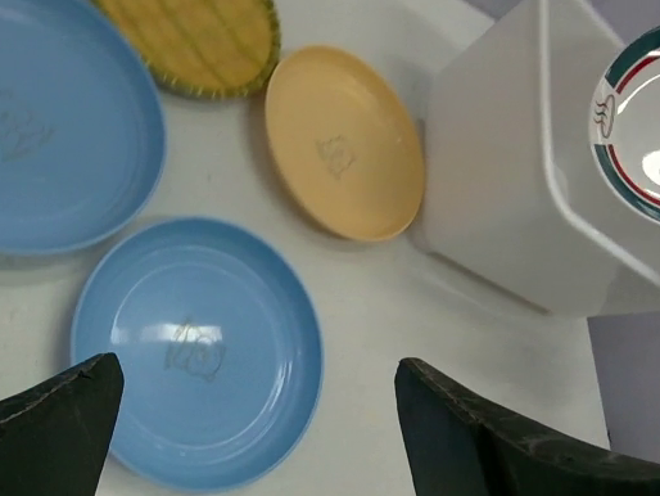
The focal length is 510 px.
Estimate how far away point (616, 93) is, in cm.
46.7
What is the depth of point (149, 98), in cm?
37.8
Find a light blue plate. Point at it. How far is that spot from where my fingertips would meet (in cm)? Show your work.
Where the fingertips would meet: at (255, 367), depth ≈ 14.9 cm
Light blue plate: at (204, 315), depth ≈ 38.8 cm
Ahead = object depth - fingertip depth = 38.8 - 14.9 = 23.9 cm
Right of the fingertips ≈ -4.8 cm
Down from the fingertips ≈ -1.3 cm
Distance = √(ahead² + right² + down²) = √(23.9² + (-4.8)² + (-1.3)²) = 24.4 cm
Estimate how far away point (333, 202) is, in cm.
48.2
